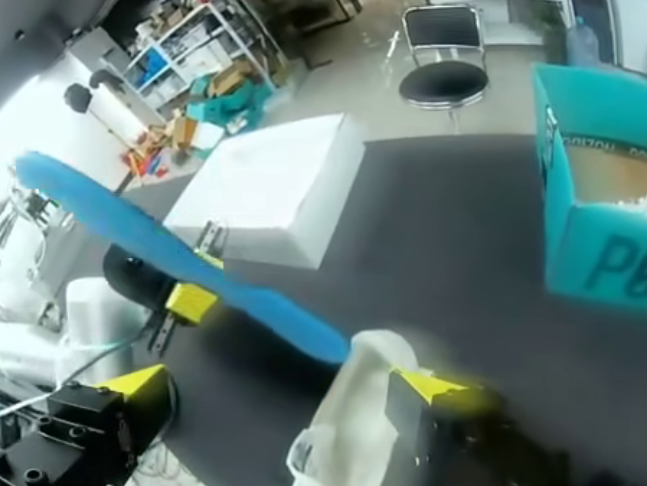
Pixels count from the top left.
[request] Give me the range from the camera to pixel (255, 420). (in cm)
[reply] 37.0
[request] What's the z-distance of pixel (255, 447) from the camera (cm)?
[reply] 34.2
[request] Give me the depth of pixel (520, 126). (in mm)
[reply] 1414
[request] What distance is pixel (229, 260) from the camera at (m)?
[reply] 0.597
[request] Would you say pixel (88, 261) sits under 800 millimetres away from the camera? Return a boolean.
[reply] False
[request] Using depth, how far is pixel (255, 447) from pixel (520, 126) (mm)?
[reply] 1915
